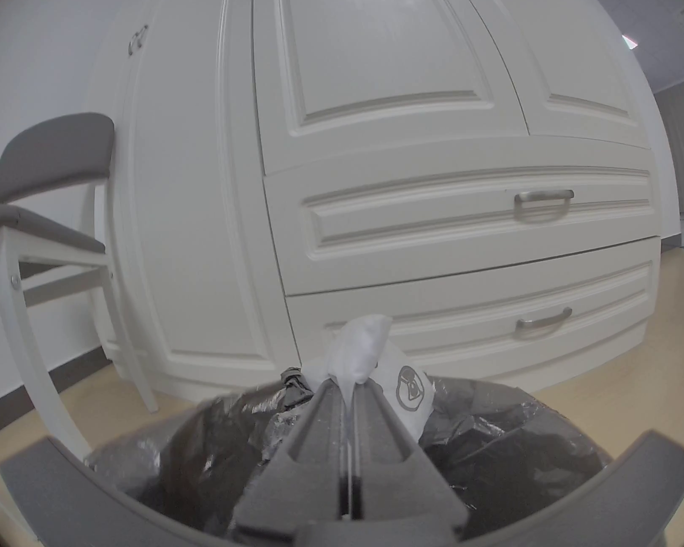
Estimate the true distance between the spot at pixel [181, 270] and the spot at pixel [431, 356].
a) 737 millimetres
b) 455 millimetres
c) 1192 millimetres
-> b
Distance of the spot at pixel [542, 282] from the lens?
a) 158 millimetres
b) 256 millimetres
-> b
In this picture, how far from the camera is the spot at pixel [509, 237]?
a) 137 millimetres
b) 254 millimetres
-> b
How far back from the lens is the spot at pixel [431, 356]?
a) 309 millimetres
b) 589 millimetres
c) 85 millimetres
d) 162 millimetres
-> a
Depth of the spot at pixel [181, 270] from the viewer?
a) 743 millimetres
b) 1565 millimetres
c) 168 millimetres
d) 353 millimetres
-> d
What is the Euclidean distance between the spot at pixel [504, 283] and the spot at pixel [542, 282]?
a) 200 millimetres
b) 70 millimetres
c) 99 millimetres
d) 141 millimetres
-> b
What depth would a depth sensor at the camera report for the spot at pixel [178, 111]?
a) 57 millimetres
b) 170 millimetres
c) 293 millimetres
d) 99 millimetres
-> c
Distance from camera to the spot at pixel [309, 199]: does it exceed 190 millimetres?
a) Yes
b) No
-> a
